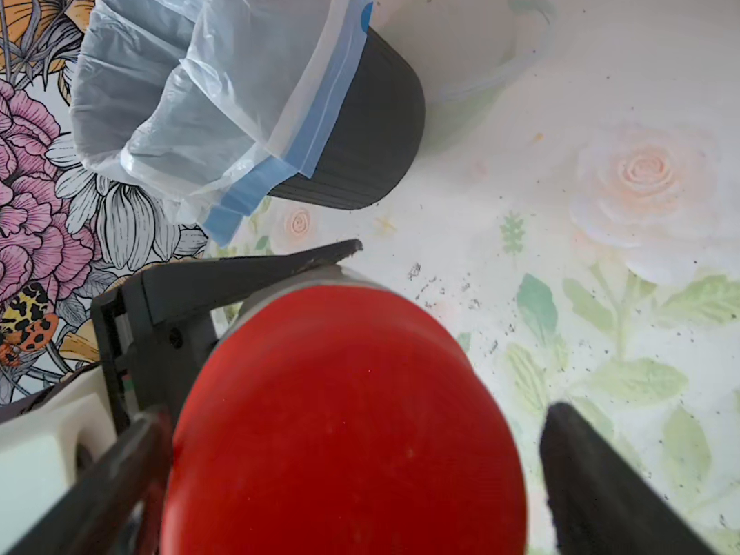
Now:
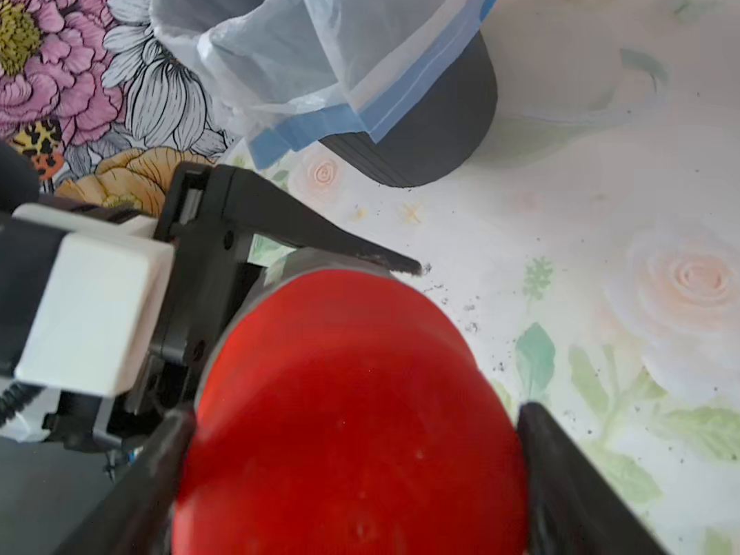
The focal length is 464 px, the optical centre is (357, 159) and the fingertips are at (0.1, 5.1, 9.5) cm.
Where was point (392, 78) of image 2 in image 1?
[301, 116]
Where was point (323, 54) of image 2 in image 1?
[230, 122]
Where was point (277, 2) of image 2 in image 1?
[172, 95]
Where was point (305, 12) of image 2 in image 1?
[200, 93]
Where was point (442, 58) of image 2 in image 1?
[341, 78]
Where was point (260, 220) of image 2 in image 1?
[189, 305]
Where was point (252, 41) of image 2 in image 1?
[165, 137]
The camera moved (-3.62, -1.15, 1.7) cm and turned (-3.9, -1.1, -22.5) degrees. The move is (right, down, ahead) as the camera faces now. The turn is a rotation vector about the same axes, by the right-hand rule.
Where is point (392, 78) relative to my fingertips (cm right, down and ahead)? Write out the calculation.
Match in image 1: (301, 116)
Lens distortion: small
Without the rotation = (301, 116) rotated by (3.9, 1.1, 22.5) degrees = (336, 68)
Shift in x = 336 - 392 = -56 px
Pixels from centre = 336 - 357 = -21 px
Depth = (focal length × move right - pixels from centre × move ahead) / shift = (464 × (-3.62) - (-21) × 1.7) / (-56) = (-1679.68 - (-35.7)) / (-56) = -1643.98 / (-56) = 29.4 cm
Right of the camera ≈ 2.3 cm
Down from the camera ≈ -4.8 cm
From the fingertips = (right, down, depth) - fingertips = (2.3, -4.8, 29.4) - (0.1, 5.1, 9.5) = (2.2, -9.9, 19.9) cm
Between the fingers? no
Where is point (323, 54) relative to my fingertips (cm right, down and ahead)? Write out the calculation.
Match in image 1: (230, 122)
Lens distortion: small
Without the rotation = (230, 122) rotated by (3.9, 1.1, 22.5) degrees = (268, 46)
Shift in x = 268 - 323 = -55 px
Pixels from centre = 268 - 357 = -89 px
Depth = (focal length × move right - pixels from centre × move ahead) / shift = (464 × (-3.62) - (-89) × 1.7) / (-55) = (-1679.68 - (-151.3)) / (-55) = -1528.38 / (-55) = 27.8 cm
Right of the camera ≈ -2.0 cm
Down from the camera ≈ -5.9 cm
From the fingertips = (right, down, depth) - fingertips = (-2.0, -5.9, 27.8) - (0.1, 5.1, 9.5) = (-2.1, -11.0, 18.3) cm
Between the fingers? no
